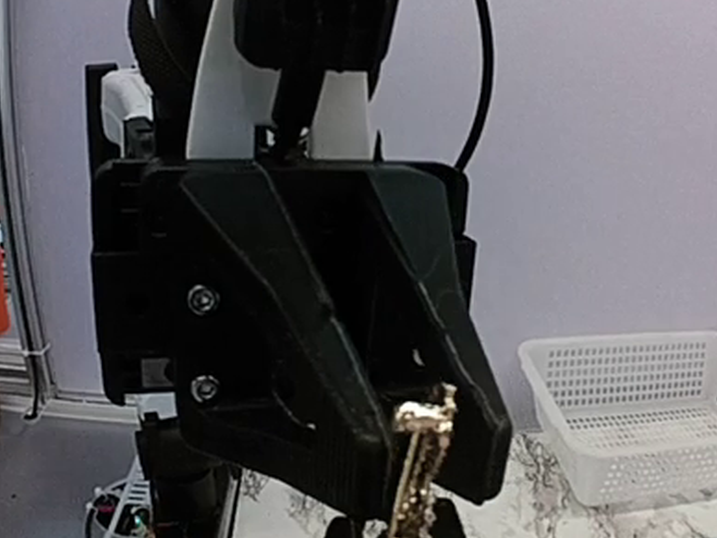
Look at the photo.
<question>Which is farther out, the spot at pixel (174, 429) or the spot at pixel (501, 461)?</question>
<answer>The spot at pixel (174, 429).</answer>
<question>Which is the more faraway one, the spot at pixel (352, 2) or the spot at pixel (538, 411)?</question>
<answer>The spot at pixel (538, 411).</answer>
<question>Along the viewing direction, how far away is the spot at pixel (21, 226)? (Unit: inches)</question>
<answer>28.2 inches.</answer>
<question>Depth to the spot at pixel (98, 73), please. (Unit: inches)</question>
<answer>18.4 inches.</answer>
